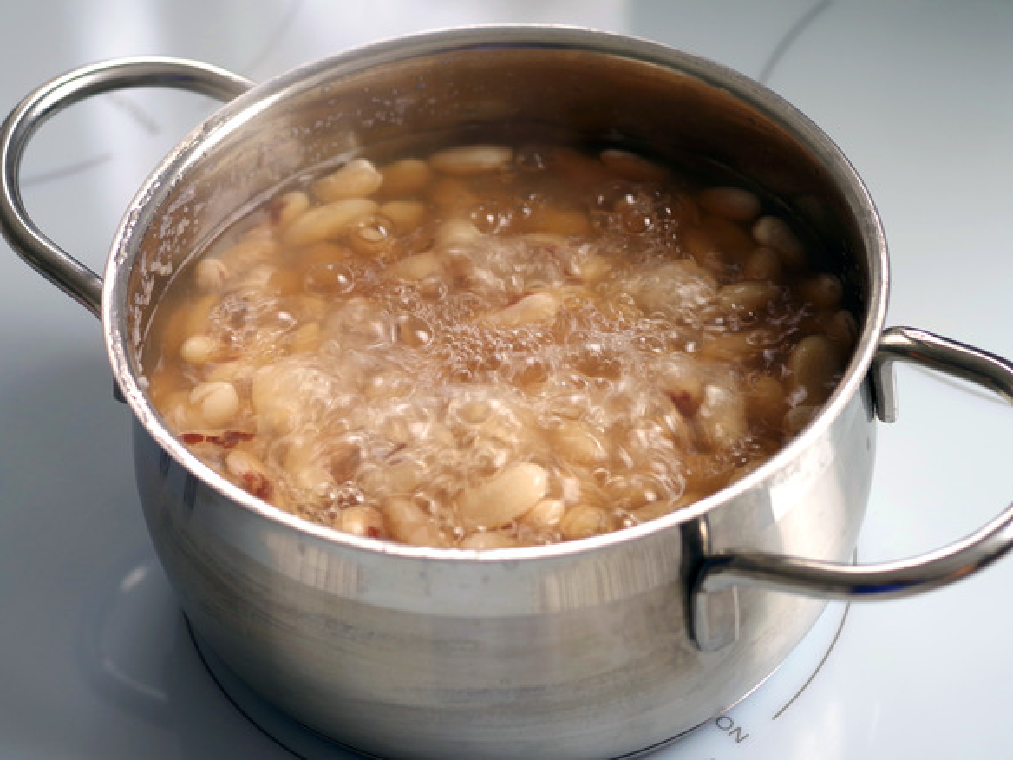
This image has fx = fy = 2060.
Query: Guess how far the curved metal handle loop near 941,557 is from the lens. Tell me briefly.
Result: Approximately 15 in.
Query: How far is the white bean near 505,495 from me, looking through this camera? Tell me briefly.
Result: About 16 in from the camera.
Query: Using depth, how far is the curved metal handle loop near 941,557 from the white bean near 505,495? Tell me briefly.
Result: Just about 4 in.
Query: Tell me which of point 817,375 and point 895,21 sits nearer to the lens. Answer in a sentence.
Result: The closer one is point 817,375.
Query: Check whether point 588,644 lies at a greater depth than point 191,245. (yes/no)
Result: No.
